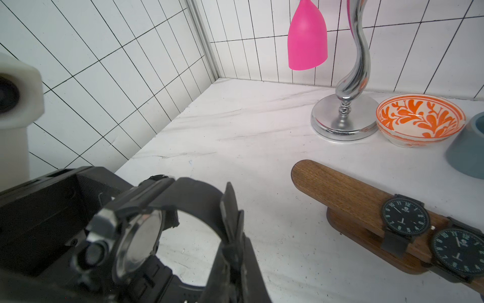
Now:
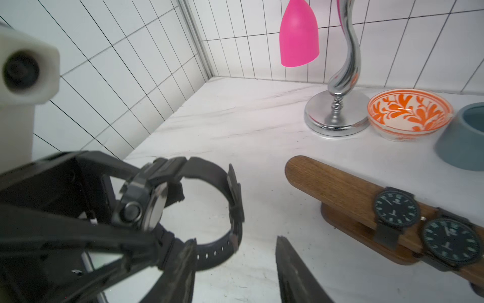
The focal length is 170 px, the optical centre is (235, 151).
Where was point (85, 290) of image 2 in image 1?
moved
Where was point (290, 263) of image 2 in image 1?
on the gripper
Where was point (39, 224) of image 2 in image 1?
moved
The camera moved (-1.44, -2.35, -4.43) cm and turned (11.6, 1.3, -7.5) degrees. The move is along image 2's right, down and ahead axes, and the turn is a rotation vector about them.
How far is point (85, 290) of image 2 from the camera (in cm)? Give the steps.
Match in image 1: it moved, so can't triangulate
Depth ≈ 8.7 cm
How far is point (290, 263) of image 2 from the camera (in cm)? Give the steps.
Match in image 1: it moves with the camera, so can't triangulate
Depth ≈ 7.4 cm
